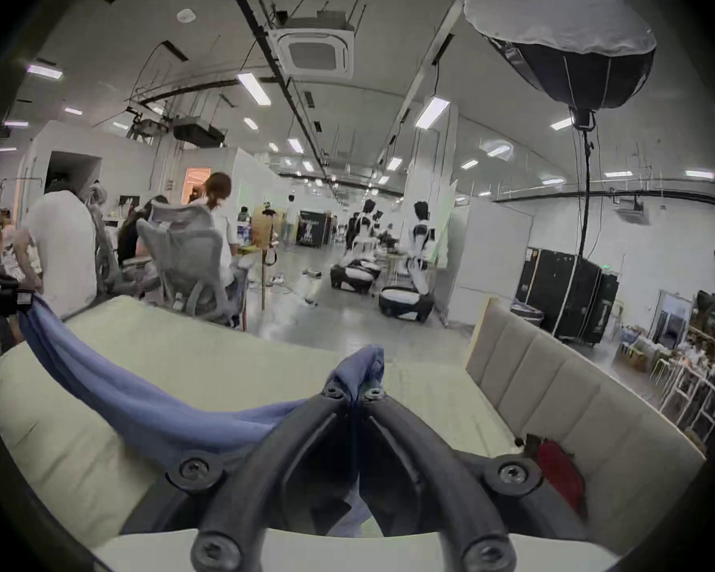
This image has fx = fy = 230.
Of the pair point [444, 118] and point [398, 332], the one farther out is point [444, 118].
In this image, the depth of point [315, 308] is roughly 2.66 m.
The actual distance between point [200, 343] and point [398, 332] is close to 2.02 m.
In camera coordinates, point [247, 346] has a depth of 0.84 m.
